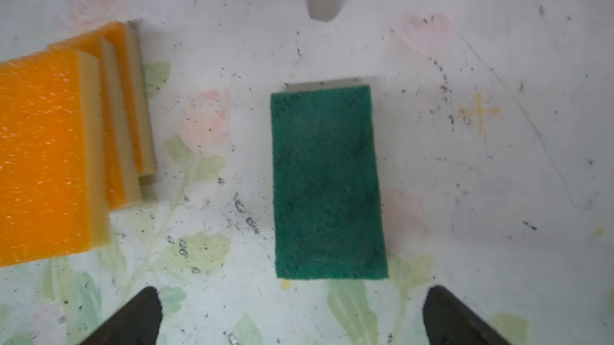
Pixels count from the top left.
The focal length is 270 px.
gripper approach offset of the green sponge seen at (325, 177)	0.089 metres
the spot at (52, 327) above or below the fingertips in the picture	below
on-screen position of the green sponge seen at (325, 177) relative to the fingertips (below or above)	above
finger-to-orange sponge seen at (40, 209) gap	0.155 metres
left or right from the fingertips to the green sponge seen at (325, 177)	right
